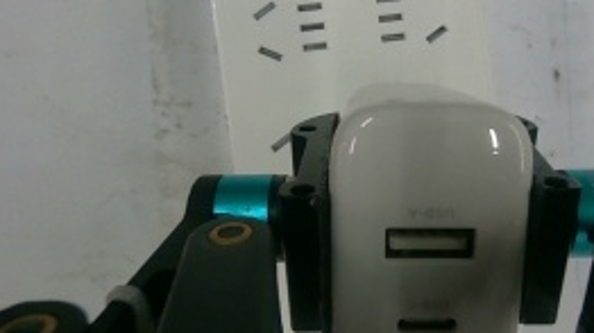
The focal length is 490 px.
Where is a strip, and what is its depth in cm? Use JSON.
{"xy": [343, 12], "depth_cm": 15.7}
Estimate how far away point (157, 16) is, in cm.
18.2
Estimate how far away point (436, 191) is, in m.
0.085
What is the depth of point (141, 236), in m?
0.182
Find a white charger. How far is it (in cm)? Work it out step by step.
Position in the image: (425, 259)
Opposite edges: (332, 254), (522, 254)
Span in pixels = 522 − 332 = 190 px
Real span ≈ 3.4 cm
Distance = focal length × real span / span in pixels = 490 × 3.4 / 190 = 8.8 cm
